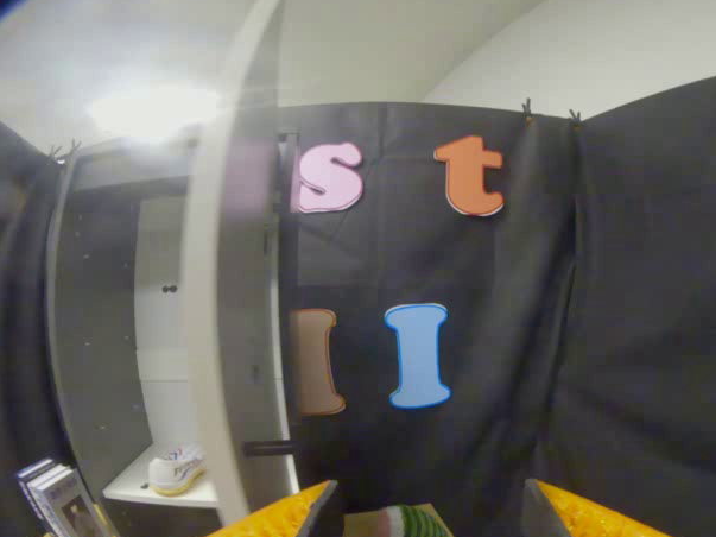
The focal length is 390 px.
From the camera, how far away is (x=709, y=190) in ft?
1.756

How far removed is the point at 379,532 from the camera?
25.39 inches

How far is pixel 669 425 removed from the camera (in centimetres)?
54.6

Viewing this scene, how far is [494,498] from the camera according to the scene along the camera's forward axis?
2.930 feet

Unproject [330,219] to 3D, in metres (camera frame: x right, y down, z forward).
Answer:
(-0.073, -0.145, 0.990)

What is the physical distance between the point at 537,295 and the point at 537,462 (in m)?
0.568

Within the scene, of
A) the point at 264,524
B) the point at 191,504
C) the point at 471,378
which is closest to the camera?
the point at 264,524

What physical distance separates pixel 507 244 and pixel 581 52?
847 mm

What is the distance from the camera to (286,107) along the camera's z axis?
104.5 cm

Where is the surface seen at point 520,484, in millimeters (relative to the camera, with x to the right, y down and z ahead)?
(454, 719, 897)

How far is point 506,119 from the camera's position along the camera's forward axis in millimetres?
999

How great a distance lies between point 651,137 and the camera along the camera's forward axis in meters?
0.686

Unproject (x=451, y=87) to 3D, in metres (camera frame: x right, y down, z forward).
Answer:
(0.433, -1.151, 1.869)

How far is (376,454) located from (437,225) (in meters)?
0.707

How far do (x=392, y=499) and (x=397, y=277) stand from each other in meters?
0.702

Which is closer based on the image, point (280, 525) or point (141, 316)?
point (280, 525)

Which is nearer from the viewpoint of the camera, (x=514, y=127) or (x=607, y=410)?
(x=607, y=410)

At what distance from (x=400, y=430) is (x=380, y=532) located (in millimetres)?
327

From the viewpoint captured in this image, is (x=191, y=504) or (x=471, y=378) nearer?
(x=191, y=504)

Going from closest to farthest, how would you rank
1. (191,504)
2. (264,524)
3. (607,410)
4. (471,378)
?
(264,524) → (191,504) → (607,410) → (471,378)

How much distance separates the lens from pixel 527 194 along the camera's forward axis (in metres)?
0.953

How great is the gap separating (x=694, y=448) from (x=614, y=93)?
42.35 inches

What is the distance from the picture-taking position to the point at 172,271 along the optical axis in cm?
77.0
